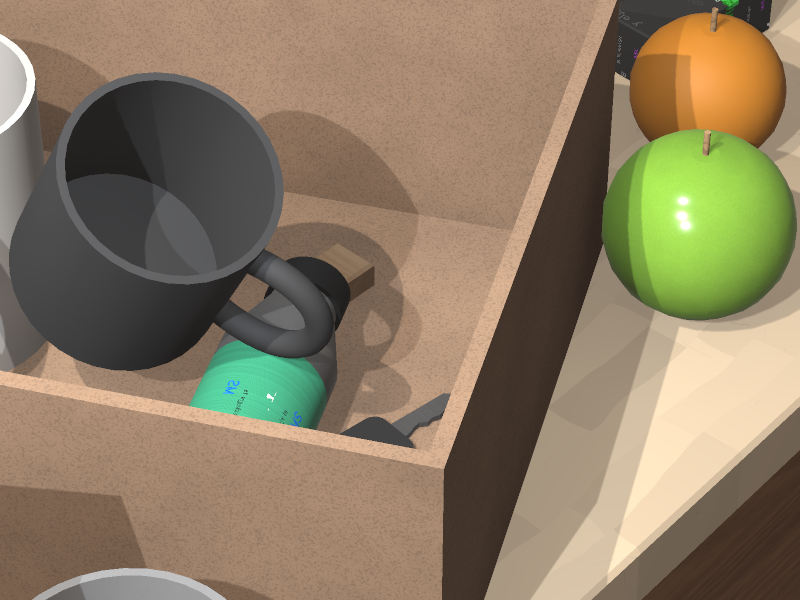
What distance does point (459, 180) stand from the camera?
104.8 centimetres

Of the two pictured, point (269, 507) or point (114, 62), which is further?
point (114, 62)

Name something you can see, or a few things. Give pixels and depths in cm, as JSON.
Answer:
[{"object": "mug", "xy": [162, 213], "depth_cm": 96.0}]

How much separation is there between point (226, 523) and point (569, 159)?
191 mm

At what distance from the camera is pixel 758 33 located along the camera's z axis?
3.520ft

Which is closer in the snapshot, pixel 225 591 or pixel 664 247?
pixel 225 591

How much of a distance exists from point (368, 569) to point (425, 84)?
0.258 meters

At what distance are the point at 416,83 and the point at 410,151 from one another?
3.4 cm

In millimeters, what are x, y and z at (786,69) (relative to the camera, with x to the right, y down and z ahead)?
(167, -99, 1145)

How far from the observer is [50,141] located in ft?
3.585

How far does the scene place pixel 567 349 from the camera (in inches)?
39.66

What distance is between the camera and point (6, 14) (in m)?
1.055

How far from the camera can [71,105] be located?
1077 millimetres

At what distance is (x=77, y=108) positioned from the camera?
34.69 inches

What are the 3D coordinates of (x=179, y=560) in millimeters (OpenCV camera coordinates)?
(-70, 83, 847)

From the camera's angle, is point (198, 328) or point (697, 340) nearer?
point (198, 328)

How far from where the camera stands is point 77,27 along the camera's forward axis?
1050mm

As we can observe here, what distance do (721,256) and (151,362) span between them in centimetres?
21.4
